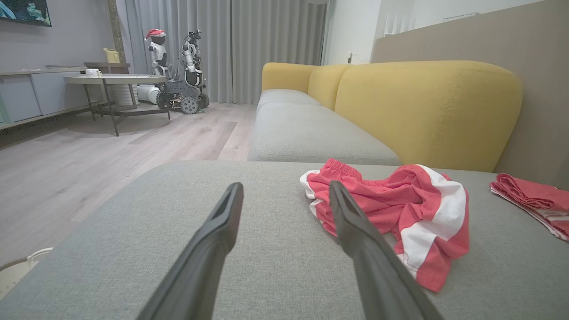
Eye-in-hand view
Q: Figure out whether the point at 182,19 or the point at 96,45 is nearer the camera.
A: point at 96,45
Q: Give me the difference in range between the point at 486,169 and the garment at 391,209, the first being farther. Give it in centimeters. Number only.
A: 44
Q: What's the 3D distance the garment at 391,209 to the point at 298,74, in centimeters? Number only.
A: 275
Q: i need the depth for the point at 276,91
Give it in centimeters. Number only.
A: 245
